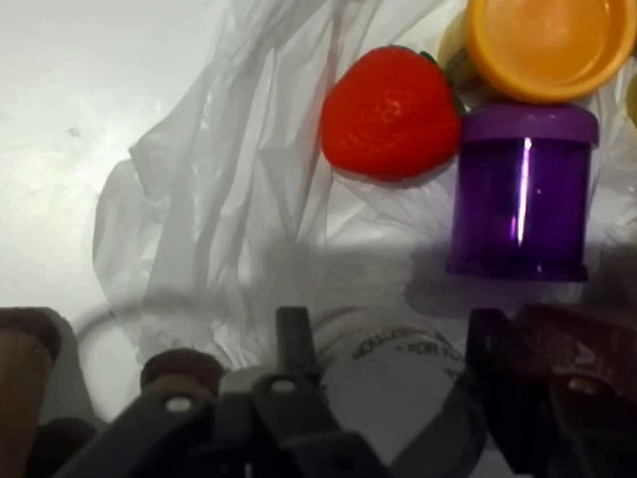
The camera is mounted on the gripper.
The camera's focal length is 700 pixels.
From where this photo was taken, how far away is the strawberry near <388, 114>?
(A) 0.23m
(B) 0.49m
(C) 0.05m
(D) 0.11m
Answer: A
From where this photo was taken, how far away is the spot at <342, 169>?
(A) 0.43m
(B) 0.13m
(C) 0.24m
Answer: C
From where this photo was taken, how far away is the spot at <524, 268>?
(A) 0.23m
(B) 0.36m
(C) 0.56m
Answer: A
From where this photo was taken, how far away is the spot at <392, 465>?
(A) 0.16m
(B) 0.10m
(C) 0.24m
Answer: A
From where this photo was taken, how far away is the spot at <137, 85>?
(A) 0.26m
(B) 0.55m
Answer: A
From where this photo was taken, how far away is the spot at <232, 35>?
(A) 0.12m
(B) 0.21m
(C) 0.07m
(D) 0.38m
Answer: B
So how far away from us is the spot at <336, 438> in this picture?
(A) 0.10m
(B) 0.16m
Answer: A
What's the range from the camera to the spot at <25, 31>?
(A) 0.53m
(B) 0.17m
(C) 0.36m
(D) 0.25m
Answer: D
